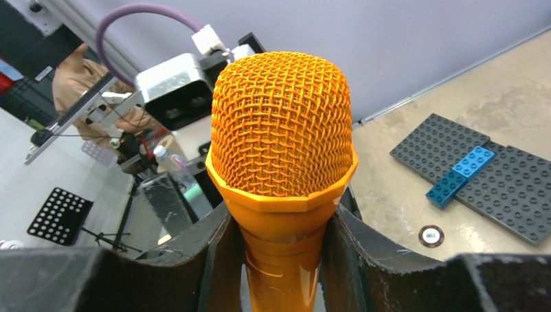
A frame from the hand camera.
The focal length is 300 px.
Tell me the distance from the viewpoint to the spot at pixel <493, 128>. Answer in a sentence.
Looking through the camera, the spot at pixel <493, 128> is about 0.545 m away.
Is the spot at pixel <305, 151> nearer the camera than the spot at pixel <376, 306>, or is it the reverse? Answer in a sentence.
Of the spot at pixel <305, 151> and the spot at pixel <376, 306>, nearest the camera position is the spot at pixel <376, 306>.
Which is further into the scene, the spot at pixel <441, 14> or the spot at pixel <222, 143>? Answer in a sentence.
Between the spot at pixel <441, 14> and the spot at pixel <222, 143>, the more distant from the lens is the spot at pixel <441, 14>.
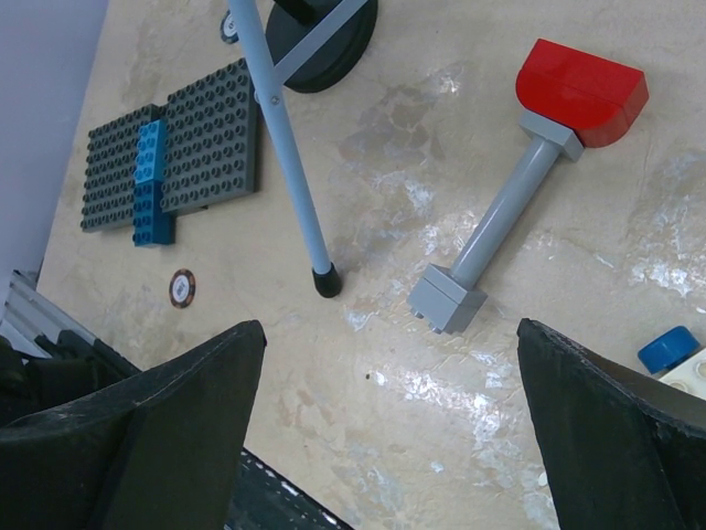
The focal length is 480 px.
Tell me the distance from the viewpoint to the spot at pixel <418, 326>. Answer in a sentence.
Looking through the camera, the spot at pixel <418, 326> is about 0.327 m away.
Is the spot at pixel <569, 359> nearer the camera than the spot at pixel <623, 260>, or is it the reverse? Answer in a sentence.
Of the spot at pixel <569, 359> and the spot at pixel <623, 260>, nearest the camera position is the spot at pixel <569, 359>.
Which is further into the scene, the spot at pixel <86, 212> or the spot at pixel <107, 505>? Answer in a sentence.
Between the spot at pixel <86, 212> and the spot at pixel <107, 505>, the more distant from the lens is the spot at pixel <86, 212>.
